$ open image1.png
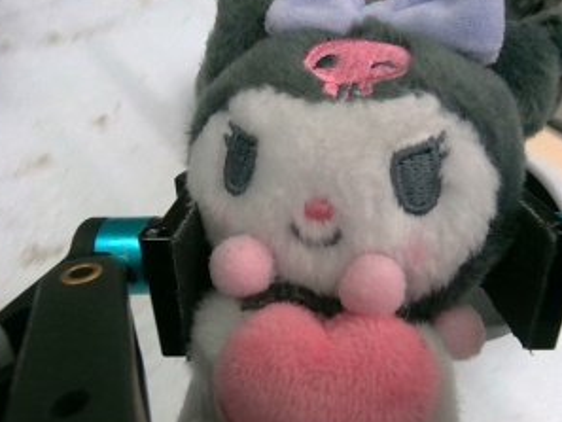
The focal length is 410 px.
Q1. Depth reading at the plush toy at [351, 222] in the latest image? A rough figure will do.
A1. About 7 centimetres

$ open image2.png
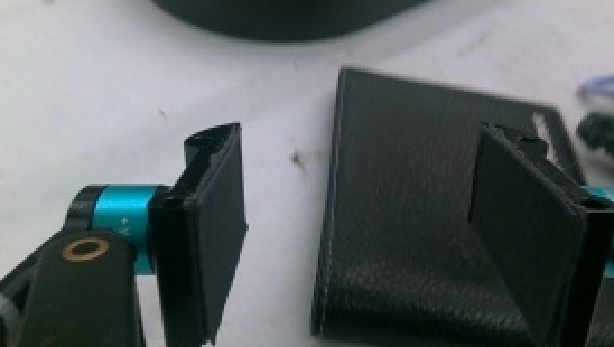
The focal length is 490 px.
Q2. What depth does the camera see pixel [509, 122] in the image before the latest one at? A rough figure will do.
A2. About 7 centimetres

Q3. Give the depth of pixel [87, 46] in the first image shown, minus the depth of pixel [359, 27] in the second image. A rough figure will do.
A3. 13 centimetres

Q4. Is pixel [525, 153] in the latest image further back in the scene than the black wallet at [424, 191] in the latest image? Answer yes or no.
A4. No

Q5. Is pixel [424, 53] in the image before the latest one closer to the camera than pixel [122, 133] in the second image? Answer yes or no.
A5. Yes

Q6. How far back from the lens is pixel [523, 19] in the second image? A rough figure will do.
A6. About 27 centimetres

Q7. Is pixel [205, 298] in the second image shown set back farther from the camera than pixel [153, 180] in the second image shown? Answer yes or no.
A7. No

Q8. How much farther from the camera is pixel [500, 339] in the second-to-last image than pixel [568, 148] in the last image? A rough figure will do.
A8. 4 centimetres

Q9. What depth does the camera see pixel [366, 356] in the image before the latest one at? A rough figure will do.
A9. About 6 centimetres

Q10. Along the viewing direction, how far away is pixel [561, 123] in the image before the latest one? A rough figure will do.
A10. About 127 centimetres

